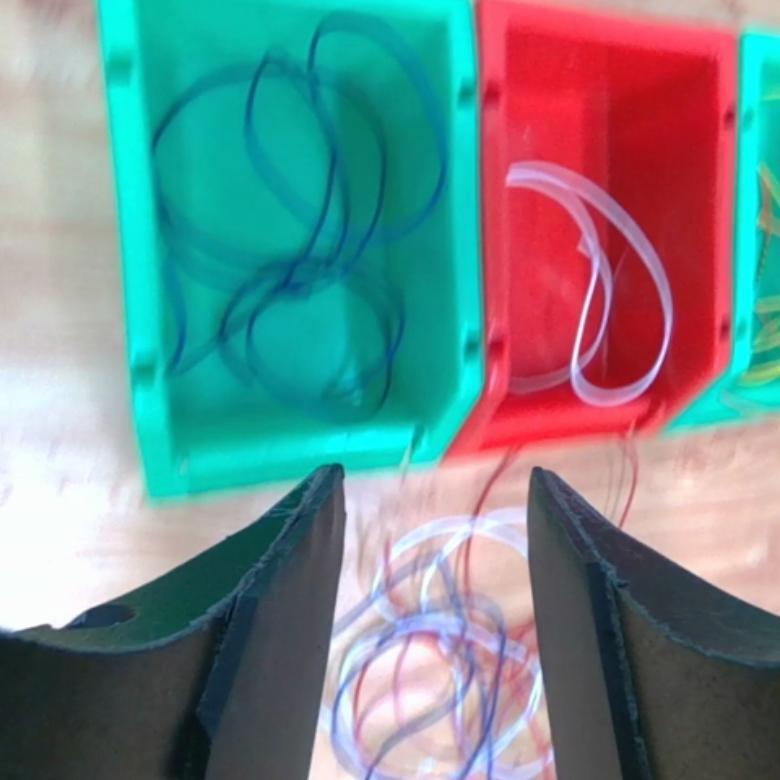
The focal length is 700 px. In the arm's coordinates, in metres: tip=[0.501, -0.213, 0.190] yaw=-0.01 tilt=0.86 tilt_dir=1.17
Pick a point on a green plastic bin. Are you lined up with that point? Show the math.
Green plastic bin: pixel (225, 437)
Going straight down, the gripper lands at: (277, 399)
Error right in the image ≈ -0.025 m
Error up in the image ≈ -0.012 m
Image right, in the arm's axes = (cos(yaw), sin(yaw)) = (cos(-0.01), sin(-0.01)) = (1.000, -0.010)
Image up, in the arm's axes = (-sin(yaw), cos(yaw)) = (0.010, 1.000)
Move = error right × image right + error up × image up = -0.025 × (1.000, -0.010) + (-0.012) × (0.010, 1.000) = (-0.025, -0.012) m
New position = tip + move = (0.501, -0.213) + (-0.025, -0.012) = (0.476, -0.225) m
Distance to move = √((-0.025)² + (-0.012)²) = 0.028 m
Lined up (within 0.02 m)? 0.028 ≥ 0.02, so no
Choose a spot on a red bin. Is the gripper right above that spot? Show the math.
Red bin: pixel (608, 90)
Going straight down, the gripper lands at: (277, 399)
Error right in the image ≈ 0.150 m
Error up in the image ≈ 0.144 m
Image right, in the arm's axes = (cos(yaw), sin(yaw)) = (cos(-0.01), sin(-0.01)) = (1.000, -0.010)
Image up, in the arm's axes = (-sin(yaw), cos(yaw)) = (0.010, 1.000)
Move = error right × image right + error up × image up = 0.150 × (1.000, -0.010) + 0.144 × (0.010, 1.000) = (0.151, 0.142) m
New position = tip + move = (0.501, -0.213) + (0.151, 0.142) = (0.652, -0.071) m
Distance to move = √(0.151² + 0.142²) = 0.207 m
Lined up (within 0.02 m)? 0.207 ≥ 0.02, so no
